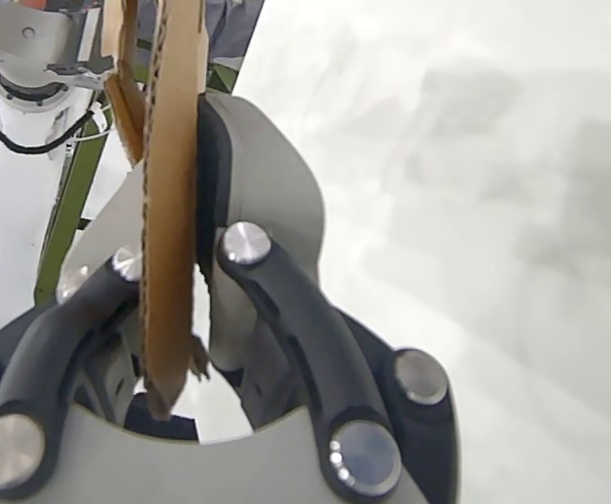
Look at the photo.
For my depth test, please say which of the spot at pixel (300, 367) and the spot at pixel (409, 61) is the farther object.
the spot at pixel (409, 61)
In three-dimensional space, how far apart are the spot at pixel (275, 305) and the spot at pixel (466, 383) in cm?
22.8 centimetres
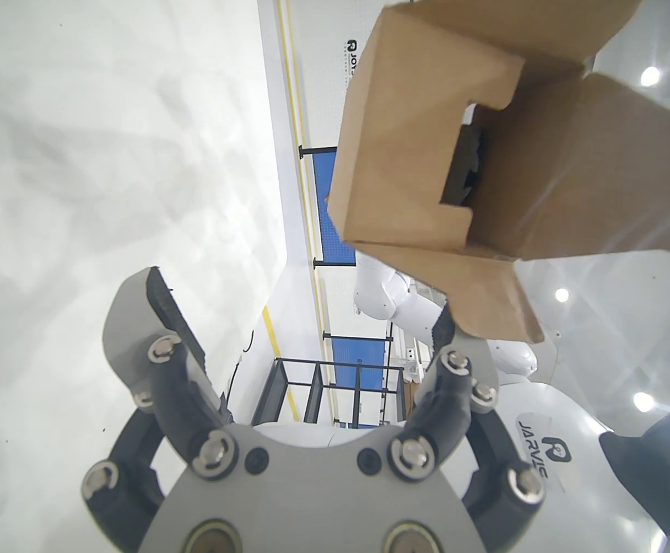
For my depth test, please say which of the spot at pixel (335, 400) and the spot at pixel (379, 39) is the farther object.
the spot at pixel (335, 400)
In three-dimensional space, how far apart are the spot at pixel (335, 400) and the spot at pixel (320, 268) in cm?
217.0 centimetres
